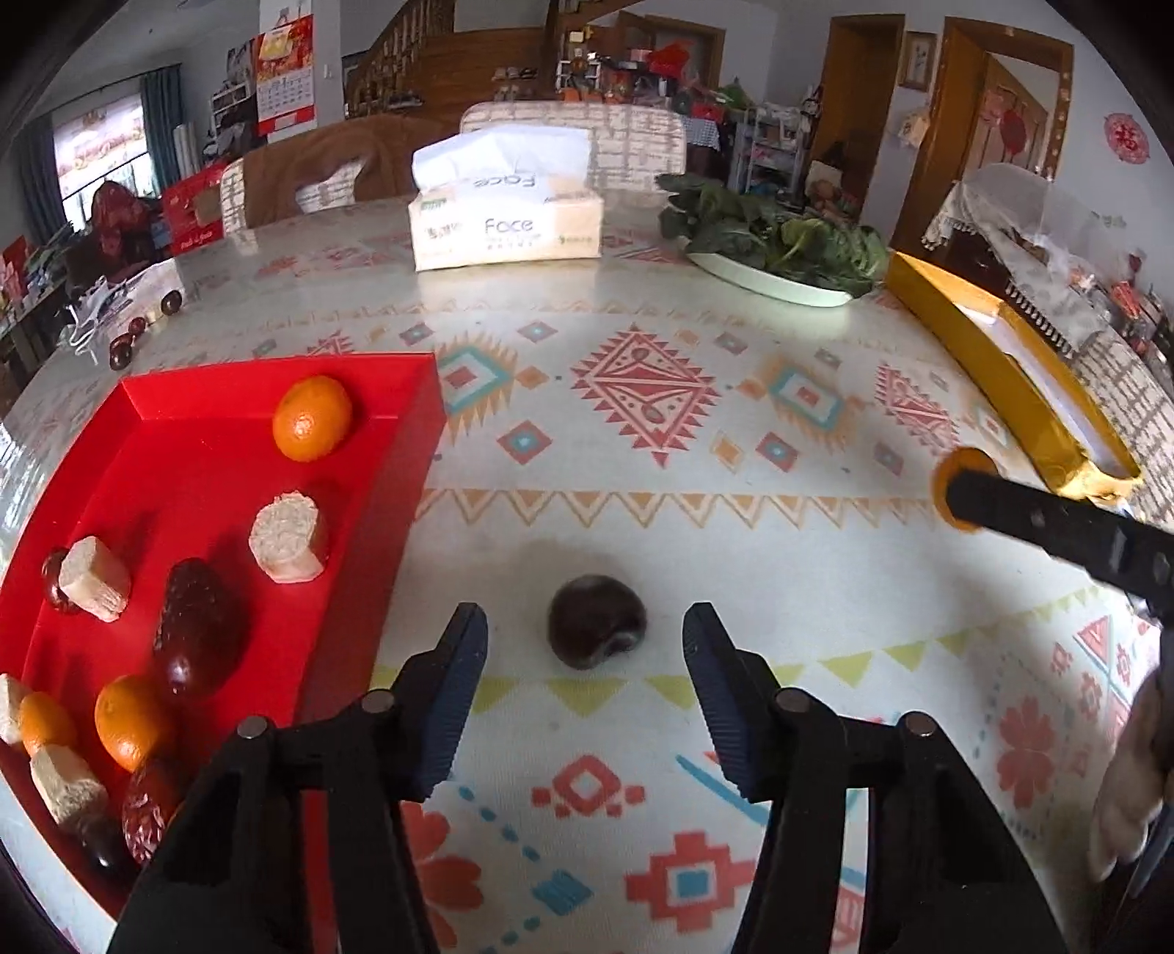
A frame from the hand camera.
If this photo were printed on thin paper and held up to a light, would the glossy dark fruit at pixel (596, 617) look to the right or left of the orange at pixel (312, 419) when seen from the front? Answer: right
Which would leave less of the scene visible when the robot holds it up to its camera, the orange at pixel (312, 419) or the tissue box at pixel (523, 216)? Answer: the tissue box
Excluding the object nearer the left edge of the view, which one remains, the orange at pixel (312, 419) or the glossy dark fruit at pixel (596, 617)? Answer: the glossy dark fruit
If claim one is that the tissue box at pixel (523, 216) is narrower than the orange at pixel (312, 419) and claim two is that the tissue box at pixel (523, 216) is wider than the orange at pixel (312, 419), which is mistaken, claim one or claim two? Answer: claim one
